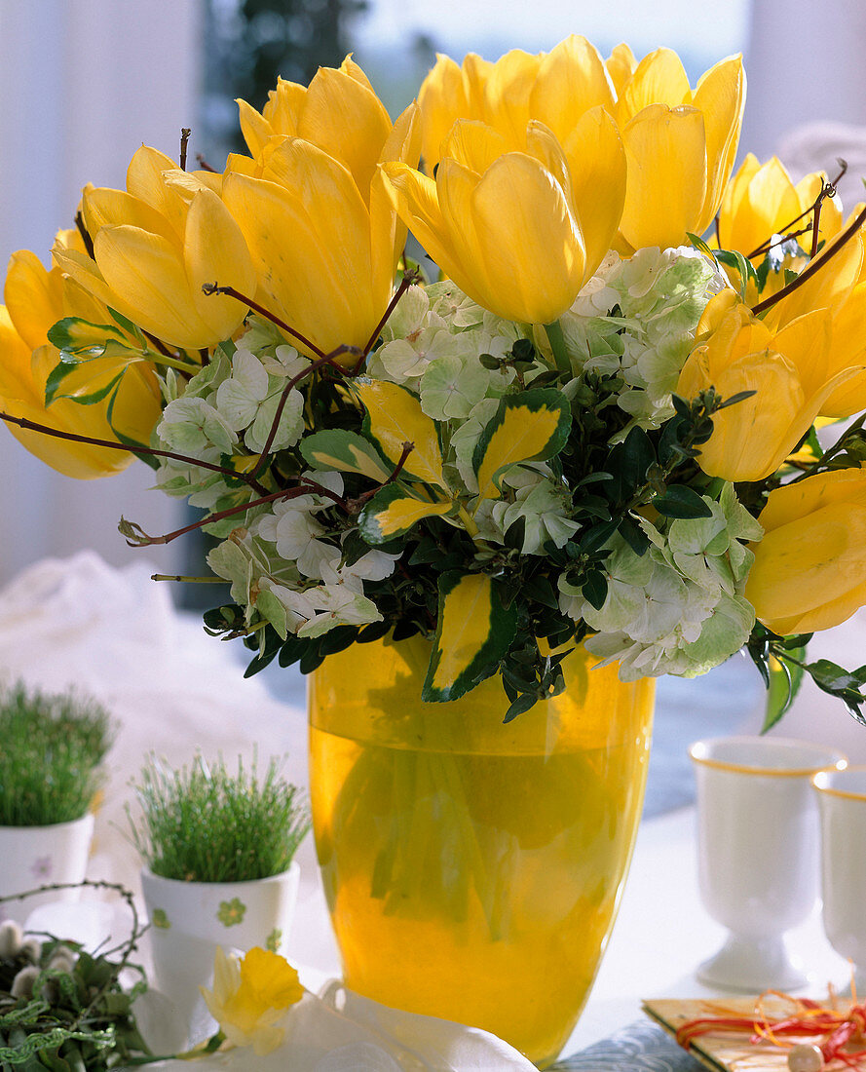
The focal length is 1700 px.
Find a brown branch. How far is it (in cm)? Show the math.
Position in the image: (297, 491)
Edge pixels: (126, 538), (329, 489)
Apparent size = sqrt((329 - 126)^2 + (538 - 489)^2) = 209 px
Real size: about 8.1 cm
Depth = focal length * real size / apparent size = 1700 * 8.1 / 209 = 65.9 cm
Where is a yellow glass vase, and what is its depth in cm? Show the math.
Position in the image: (473, 837)
Edge pixels: (423, 641), (535, 1062)
Apparent size = sqrt((535 - 423)^2 + (1062 - 641)^2) = 436 px
Real size: about 19.3 cm
Depth = focal length * real size / apparent size = 1700 * 19.3 / 436 = 75.3 cm
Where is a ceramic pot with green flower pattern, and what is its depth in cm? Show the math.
Position in the image: (212, 925)
Edge pixels: (151, 954), (297, 886)
Apparent size = sqrt((297 - 151)^2 + (954 - 886)^2) = 161 px
Real size: about 7.8 cm
Depth = focal length * real size / apparent size = 1700 * 7.8 / 161 = 82.4 cm
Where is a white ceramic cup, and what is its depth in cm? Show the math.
Position in the image: (758, 853)
Edge pixels: (754, 989), (765, 737)
Apparent size = sqrt((765 - 754)^2 + (989 - 737)^2) = 252 px
Real size: about 13.7 cm
Depth = focal length * real size / apparent size = 1700 * 13.7 / 252 = 92.4 cm
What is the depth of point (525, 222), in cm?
62.1
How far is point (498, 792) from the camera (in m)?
0.736
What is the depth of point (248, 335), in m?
0.686
